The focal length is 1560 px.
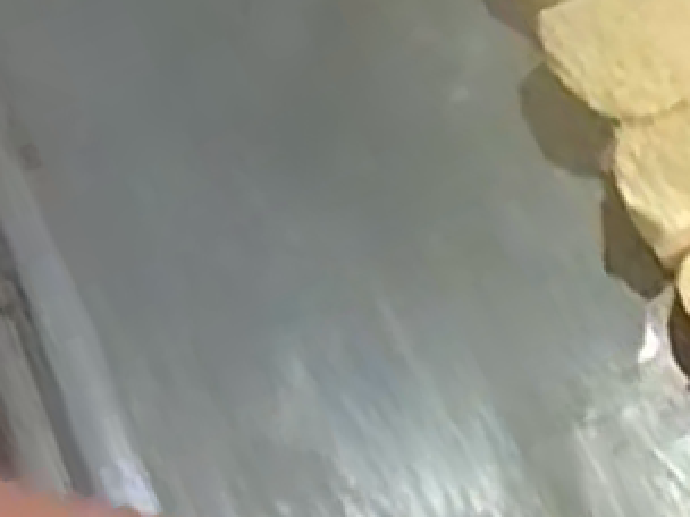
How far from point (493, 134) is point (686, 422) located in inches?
4.40

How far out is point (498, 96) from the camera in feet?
1.597

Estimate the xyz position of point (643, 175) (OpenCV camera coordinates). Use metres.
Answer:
(0.086, -0.024, 0.445)

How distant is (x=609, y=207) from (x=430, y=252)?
0.182 ft

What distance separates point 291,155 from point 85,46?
0.082 metres

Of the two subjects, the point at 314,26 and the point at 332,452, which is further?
the point at 314,26

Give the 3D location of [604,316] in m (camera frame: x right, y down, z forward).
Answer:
(0.075, 0.017, 0.447)

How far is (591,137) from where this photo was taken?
47.3 cm

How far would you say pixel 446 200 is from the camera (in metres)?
0.473

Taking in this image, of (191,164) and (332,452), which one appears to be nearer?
(332,452)

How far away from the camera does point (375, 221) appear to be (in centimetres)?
47.3

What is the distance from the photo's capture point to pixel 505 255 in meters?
0.459

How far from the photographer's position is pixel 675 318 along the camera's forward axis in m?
0.437

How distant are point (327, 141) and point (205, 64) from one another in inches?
2.00

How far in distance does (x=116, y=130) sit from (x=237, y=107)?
38 mm

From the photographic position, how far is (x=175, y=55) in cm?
51.2

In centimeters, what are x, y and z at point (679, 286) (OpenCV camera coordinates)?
(9.4, 0.8, 43.1)

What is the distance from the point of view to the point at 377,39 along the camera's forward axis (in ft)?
1.641

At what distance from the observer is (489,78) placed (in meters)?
0.490

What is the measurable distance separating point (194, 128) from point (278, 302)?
0.233 feet
